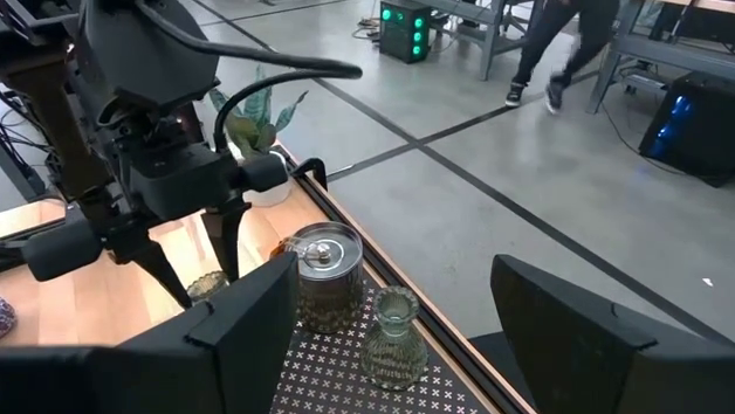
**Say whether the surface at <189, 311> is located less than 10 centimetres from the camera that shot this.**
yes

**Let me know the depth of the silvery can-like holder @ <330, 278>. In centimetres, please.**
approximately 34.4 centimetres

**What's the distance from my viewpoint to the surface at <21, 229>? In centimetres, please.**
approximately 70.5 centimetres

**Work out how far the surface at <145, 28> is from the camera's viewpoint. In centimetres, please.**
approximately 20.4 centimetres

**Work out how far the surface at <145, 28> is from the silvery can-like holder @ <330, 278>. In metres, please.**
approximately 0.232 metres

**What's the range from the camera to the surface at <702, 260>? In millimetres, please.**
approximately 1732 millimetres

